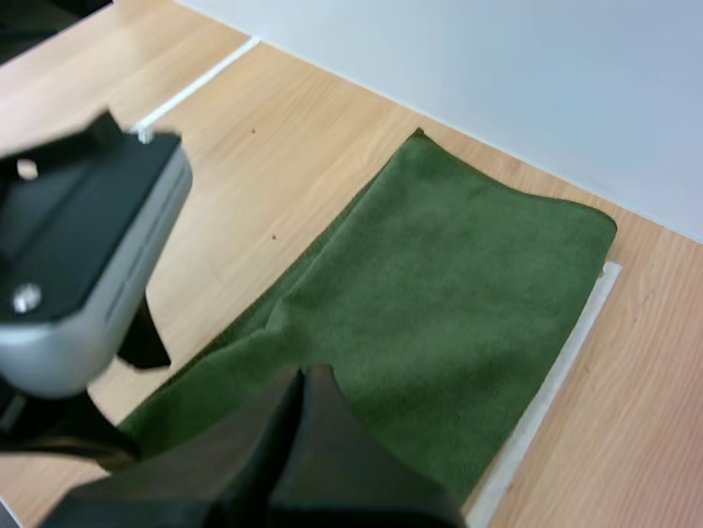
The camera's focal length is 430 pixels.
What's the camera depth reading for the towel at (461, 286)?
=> approximately 31.6 centimeters
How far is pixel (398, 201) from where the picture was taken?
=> approximately 35.5 centimeters
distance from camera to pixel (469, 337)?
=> approximately 29.6 centimeters
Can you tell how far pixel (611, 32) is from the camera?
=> approximately 27.0 centimeters
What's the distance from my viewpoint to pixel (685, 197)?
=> approximately 32.0 centimeters
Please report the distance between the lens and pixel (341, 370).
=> approximately 28.7 centimeters
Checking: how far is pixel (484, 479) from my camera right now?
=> approximately 26.2 centimeters
